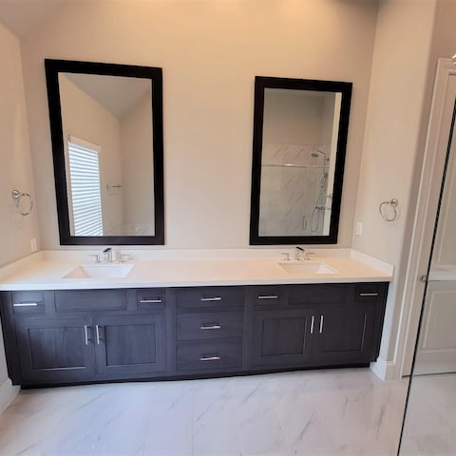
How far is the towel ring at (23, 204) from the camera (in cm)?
205.7
